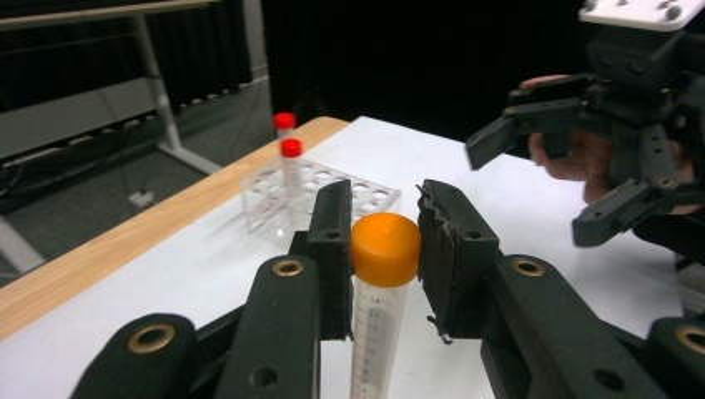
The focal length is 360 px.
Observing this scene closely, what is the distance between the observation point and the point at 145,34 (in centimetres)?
149.2

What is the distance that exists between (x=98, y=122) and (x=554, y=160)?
5.880 ft

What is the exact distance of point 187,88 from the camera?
7.470 feet

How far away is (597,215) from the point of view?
0.178m

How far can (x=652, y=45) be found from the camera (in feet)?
0.636

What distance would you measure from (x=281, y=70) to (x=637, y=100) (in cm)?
143.4

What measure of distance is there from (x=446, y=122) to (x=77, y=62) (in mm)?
1690

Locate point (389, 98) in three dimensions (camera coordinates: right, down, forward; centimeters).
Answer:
(12.5, -34.1, 121.6)

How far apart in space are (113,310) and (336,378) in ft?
0.719

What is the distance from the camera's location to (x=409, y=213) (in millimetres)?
462

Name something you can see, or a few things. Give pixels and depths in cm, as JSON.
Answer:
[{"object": "orange-capped tube", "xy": [381, 291], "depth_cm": 9.8}]

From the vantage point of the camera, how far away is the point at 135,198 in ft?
4.986

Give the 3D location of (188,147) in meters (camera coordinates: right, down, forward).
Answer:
(-0.876, -0.283, 1.924)

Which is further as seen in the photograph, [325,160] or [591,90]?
[325,160]

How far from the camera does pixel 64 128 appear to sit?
4.733 feet

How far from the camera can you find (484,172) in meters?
0.549

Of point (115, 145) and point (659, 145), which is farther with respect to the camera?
point (115, 145)
